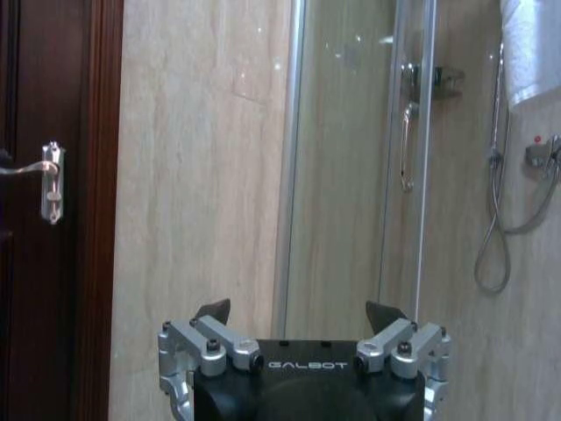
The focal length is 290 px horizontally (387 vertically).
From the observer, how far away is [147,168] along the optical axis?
738 millimetres

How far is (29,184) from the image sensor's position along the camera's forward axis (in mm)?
674

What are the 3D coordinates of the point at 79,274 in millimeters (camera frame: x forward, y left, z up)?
(670, 486, -112)

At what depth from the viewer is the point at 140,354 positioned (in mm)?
753

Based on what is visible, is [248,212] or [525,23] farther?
[248,212]

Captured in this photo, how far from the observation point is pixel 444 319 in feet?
4.192

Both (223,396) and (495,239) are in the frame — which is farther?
(495,239)

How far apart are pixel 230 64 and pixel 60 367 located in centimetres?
76.9

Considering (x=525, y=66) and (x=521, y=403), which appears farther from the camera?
(x=521, y=403)

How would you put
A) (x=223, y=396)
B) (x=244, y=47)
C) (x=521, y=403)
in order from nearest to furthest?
(x=223, y=396) → (x=244, y=47) → (x=521, y=403)

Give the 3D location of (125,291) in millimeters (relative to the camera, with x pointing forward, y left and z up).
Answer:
(722, 405, -153)

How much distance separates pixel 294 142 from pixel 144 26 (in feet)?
1.654

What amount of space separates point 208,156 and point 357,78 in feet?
1.511

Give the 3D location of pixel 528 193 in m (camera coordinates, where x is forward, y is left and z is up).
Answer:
(1.147, -0.987, 0.054)

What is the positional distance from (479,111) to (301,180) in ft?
3.059

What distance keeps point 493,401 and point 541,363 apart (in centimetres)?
21.7

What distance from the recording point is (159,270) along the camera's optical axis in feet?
2.524

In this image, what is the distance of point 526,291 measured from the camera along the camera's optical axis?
44.60 inches

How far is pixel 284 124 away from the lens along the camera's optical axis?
3.255 ft

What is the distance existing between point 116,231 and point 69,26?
0.396 metres

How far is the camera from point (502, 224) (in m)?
1.203

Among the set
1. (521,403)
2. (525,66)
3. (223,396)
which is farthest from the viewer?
(521,403)

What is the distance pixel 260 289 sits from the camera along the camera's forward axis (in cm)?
97.4
